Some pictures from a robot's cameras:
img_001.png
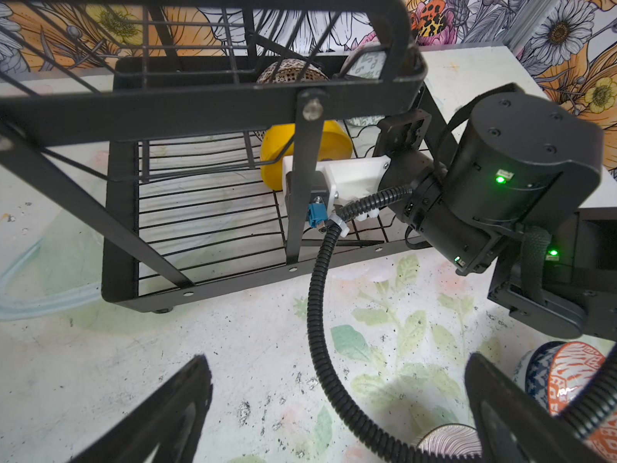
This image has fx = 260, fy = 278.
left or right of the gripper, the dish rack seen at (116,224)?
left
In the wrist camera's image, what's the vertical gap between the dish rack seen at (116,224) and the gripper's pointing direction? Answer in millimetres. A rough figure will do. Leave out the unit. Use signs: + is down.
-31
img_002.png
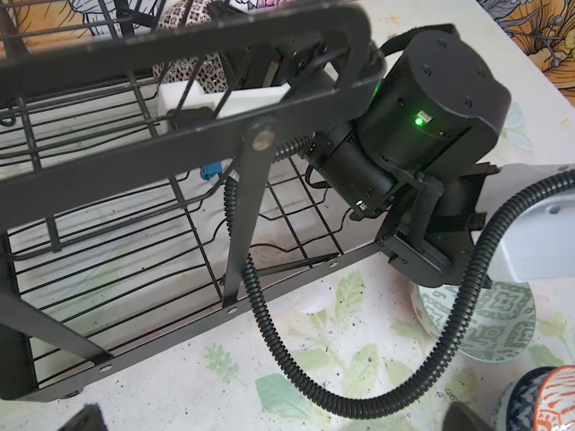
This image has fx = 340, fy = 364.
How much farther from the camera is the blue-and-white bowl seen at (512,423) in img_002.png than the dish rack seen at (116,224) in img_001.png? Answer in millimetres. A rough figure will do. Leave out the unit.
150
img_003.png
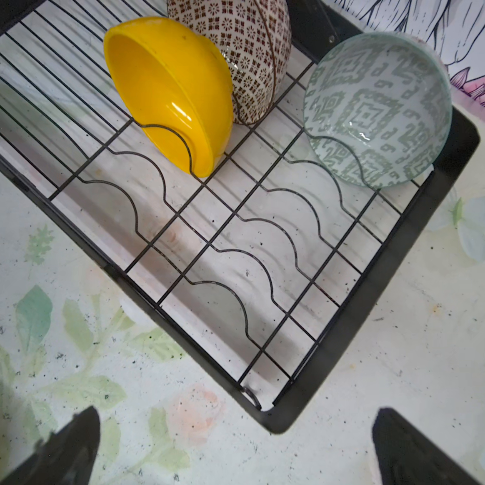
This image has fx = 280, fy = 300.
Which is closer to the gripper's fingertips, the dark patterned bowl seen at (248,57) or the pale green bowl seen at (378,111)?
dark patterned bowl
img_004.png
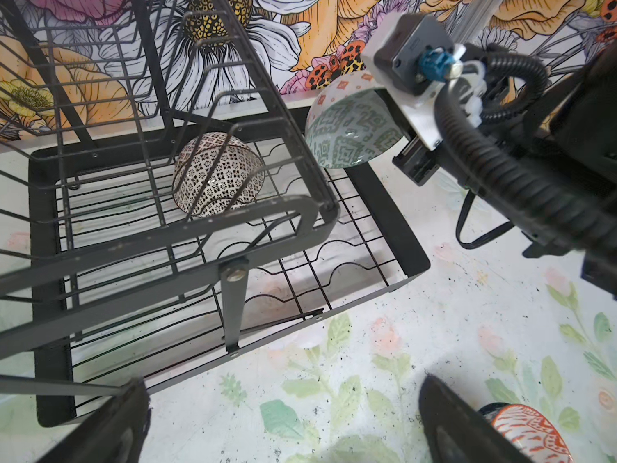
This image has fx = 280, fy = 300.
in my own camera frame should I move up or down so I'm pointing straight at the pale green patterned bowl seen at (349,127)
up
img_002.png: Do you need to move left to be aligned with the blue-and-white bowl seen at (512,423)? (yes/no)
no
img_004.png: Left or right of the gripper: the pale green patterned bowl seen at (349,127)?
right
